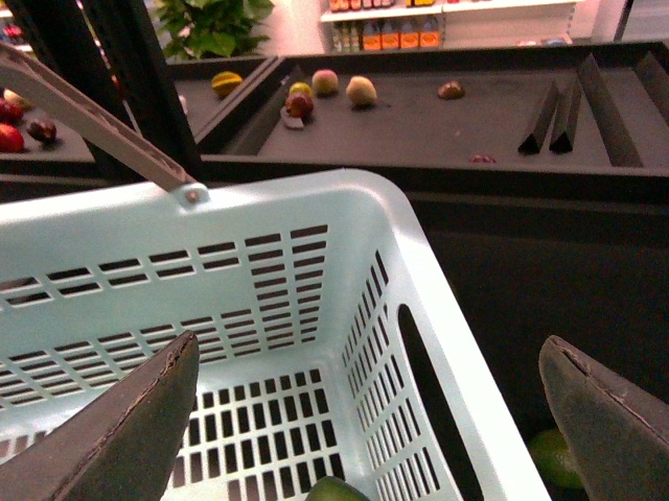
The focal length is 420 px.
Q: Please estimate how far the basket handle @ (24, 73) lies ahead of the gripper tips along its pointing axis. Measure in mm.
A: 103 mm.
Q: How far must I translate sideways so my jaws align with the basket handle? Measure in mm.
A: Left: 132 mm.
Q: In the wrist camera, up or down from the end effector centerline, how far is the basket handle? Measure in mm.
A: Up: 50 mm.
